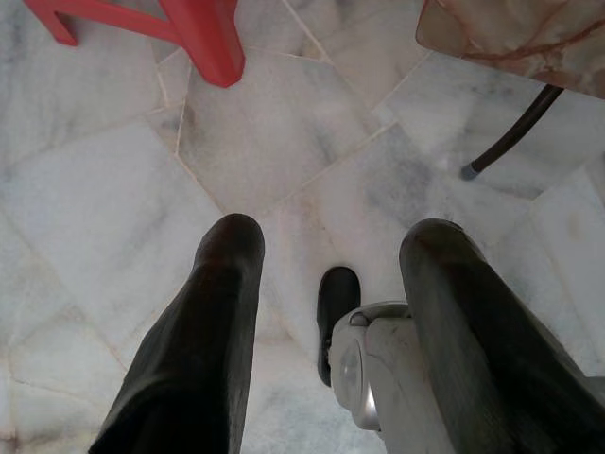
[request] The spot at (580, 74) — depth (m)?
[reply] 0.397
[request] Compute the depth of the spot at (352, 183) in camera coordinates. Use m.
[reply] 0.668
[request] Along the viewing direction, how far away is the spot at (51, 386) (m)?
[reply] 0.659
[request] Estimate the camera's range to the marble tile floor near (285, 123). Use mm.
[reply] 674
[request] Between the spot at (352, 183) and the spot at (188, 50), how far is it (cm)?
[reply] 33.3
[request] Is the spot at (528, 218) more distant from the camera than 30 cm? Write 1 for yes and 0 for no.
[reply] 1
